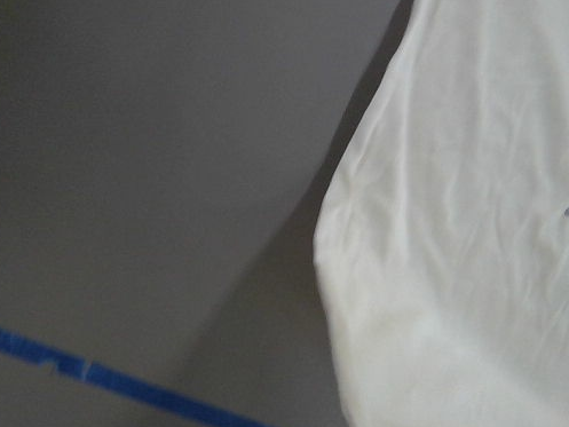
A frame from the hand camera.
From where the picture was taken, pixel [431, 5] is about 29.1 cm away.
In this image, the depth of pixel [199, 186] is roughly 27.0 cm.
Pixel [426, 73] appears at a camera distance of 29.4 cm.
Pixel [14, 356] is at a depth of 25.6 cm.
